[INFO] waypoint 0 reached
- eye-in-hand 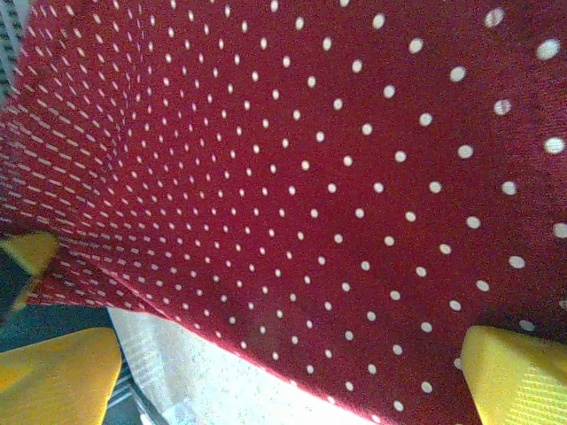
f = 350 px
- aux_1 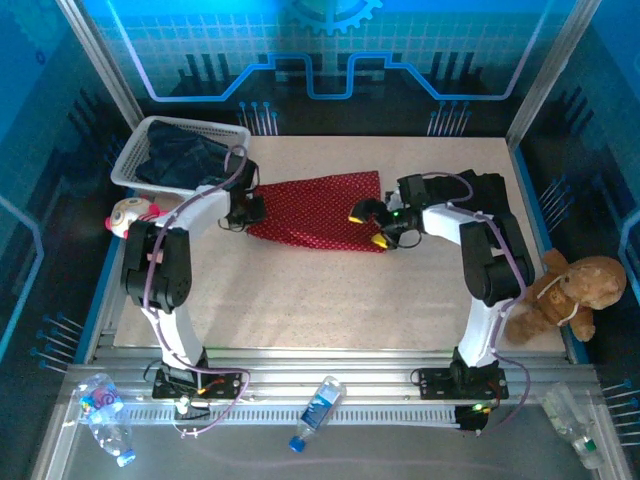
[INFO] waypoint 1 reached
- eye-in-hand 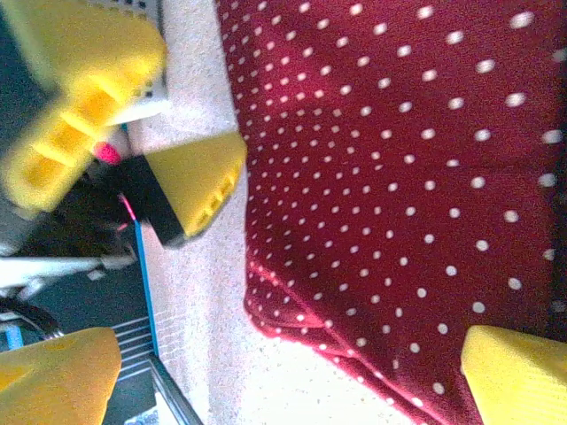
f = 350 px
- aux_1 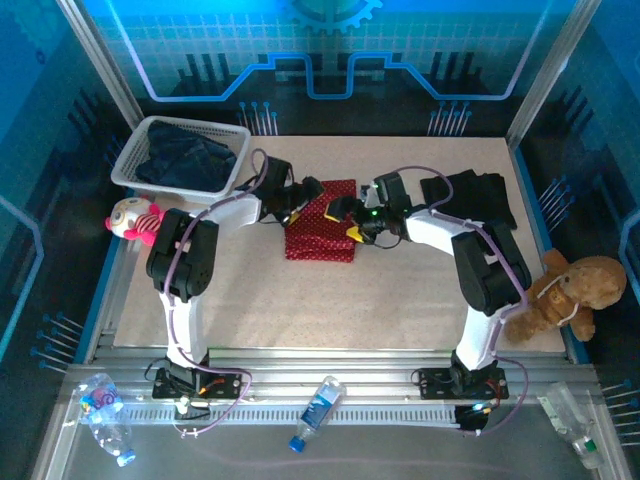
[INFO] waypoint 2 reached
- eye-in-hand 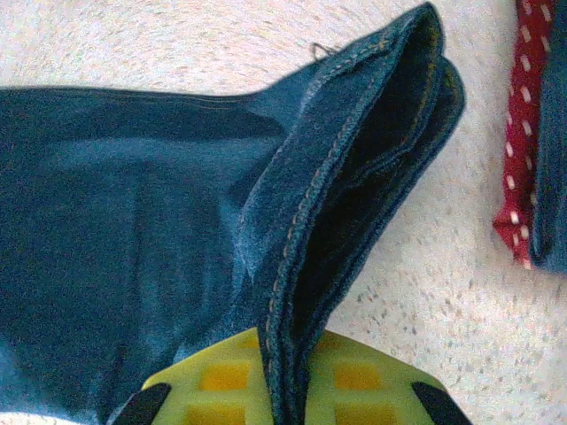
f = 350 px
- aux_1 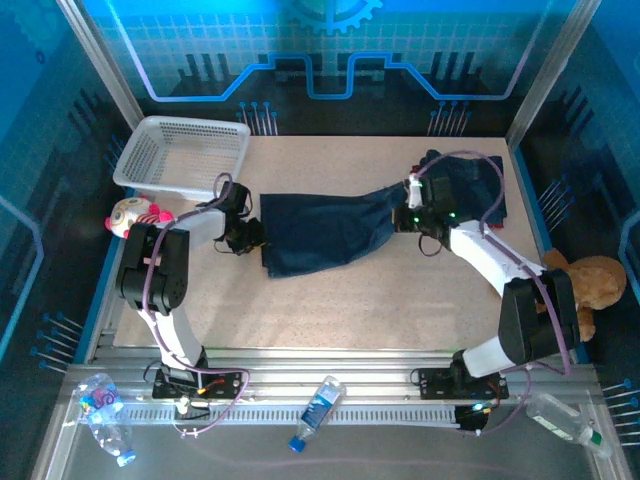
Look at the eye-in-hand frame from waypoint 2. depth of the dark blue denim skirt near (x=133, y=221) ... 25.1 cm
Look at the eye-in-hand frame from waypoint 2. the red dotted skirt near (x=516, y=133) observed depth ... 17.1 cm
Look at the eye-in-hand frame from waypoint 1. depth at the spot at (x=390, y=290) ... 14.3 cm
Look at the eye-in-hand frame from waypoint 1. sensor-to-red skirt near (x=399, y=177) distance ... 14.7 cm
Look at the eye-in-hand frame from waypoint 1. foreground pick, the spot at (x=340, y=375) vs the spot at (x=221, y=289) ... The spot at (x=340, y=375)
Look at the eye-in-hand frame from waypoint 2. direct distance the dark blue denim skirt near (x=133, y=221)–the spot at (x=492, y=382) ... 24.3 cm
